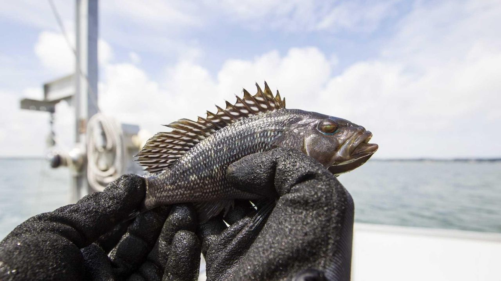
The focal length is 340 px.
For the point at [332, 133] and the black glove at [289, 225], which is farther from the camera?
The point at [332, 133].

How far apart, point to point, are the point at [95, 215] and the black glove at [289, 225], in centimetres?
14.5 cm.

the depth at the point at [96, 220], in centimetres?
24.6 cm.

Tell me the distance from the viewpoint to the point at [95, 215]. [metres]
0.247 m.

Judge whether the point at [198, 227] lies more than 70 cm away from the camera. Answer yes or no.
No.

